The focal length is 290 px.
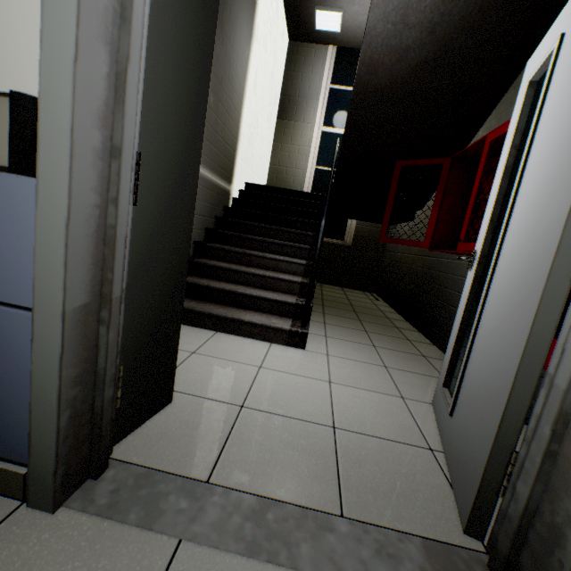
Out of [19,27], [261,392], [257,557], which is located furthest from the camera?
[261,392]

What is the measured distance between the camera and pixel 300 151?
6523mm

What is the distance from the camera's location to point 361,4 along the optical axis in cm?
498

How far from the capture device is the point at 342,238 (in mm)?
6887

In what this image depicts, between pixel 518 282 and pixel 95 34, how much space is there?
1.48 m

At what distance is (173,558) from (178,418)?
0.61 m

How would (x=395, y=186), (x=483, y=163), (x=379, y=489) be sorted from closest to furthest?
(x=379, y=489) → (x=483, y=163) → (x=395, y=186)

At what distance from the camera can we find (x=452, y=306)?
122 inches

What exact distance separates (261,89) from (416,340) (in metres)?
4.75

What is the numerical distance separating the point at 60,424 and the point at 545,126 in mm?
1982

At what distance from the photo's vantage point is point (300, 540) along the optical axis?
90cm

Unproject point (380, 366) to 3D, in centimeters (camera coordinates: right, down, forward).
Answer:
(81, 69, 244)

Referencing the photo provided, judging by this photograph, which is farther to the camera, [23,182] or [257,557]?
[257,557]

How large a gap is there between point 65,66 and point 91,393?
894 millimetres

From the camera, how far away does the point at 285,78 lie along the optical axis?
20.8ft

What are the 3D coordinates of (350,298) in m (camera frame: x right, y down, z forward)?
(1.25, 0.25, 5.52)

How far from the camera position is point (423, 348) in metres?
3.15

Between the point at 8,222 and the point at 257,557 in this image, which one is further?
the point at 257,557

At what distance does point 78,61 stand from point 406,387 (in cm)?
238

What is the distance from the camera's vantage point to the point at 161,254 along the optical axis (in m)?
1.14

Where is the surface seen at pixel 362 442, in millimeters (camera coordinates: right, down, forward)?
(384, 784, 1422)

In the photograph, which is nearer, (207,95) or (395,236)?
(207,95)

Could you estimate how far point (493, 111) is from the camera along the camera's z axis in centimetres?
302
